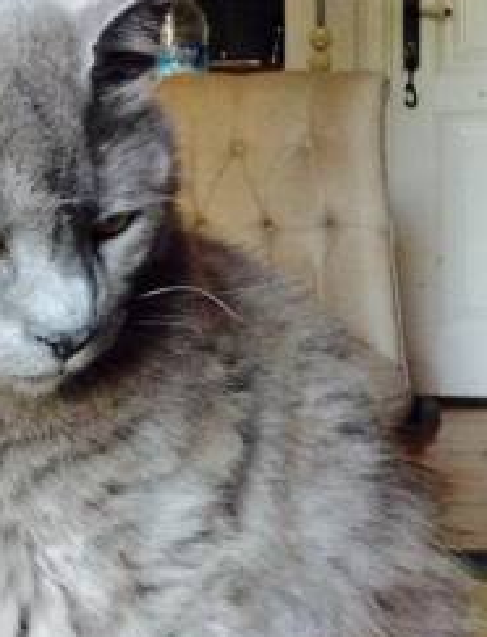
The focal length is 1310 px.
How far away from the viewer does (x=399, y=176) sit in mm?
3727

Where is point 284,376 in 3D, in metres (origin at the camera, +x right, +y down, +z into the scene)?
(0.03, 0.04, 0.93)

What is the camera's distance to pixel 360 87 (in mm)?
2359

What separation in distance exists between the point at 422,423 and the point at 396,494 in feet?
5.28

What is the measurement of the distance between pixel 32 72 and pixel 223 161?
1.60 meters

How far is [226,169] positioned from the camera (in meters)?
2.34

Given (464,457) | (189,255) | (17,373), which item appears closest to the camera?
(17,373)

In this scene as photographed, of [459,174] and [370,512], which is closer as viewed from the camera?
[370,512]

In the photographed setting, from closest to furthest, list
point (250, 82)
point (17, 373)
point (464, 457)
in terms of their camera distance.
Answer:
point (17, 373)
point (250, 82)
point (464, 457)

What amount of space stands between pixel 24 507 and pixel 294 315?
282 mm

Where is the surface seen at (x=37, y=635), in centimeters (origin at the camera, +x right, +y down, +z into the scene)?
(-13, 20, 81)

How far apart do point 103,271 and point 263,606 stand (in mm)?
247

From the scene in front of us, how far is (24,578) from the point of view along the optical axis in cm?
81

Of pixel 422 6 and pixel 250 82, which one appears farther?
pixel 422 6

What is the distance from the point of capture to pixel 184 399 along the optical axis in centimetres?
84

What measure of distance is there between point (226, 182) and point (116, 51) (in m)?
1.54

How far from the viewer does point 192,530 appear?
0.81m

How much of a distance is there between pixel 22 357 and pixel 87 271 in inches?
2.4

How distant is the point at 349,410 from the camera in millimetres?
954

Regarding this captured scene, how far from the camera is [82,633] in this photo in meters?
0.80

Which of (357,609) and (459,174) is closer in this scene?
(357,609)

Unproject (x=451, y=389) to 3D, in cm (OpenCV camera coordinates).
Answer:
(59, 20, 378)

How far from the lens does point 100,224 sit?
2.52 feet
